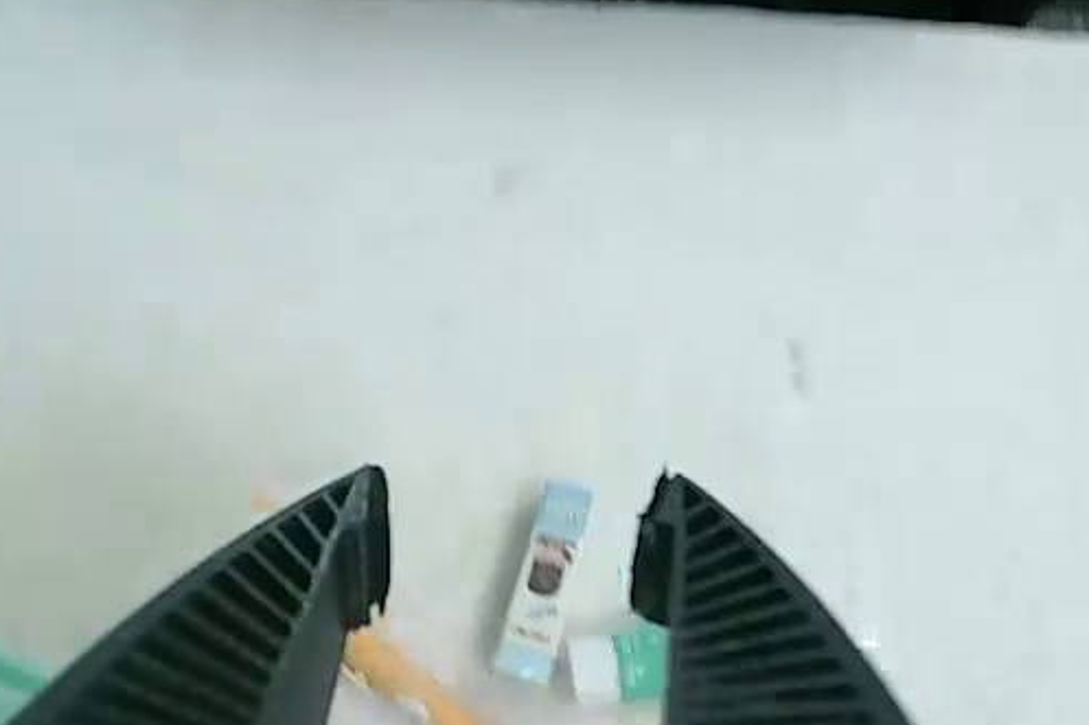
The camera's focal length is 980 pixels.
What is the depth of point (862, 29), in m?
0.428
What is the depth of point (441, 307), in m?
0.378
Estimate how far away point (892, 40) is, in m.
0.422
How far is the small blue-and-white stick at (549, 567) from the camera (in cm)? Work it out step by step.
Real size ≈ 6.2 cm
Edge pixels: (519, 677), (573, 485)
Size in pixels = √((573 − 519)² + (677 − 485)²) = 199 px
Depth = focal length × real size / size in pixels = 980 × 6.2 / 199 = 30.5 cm
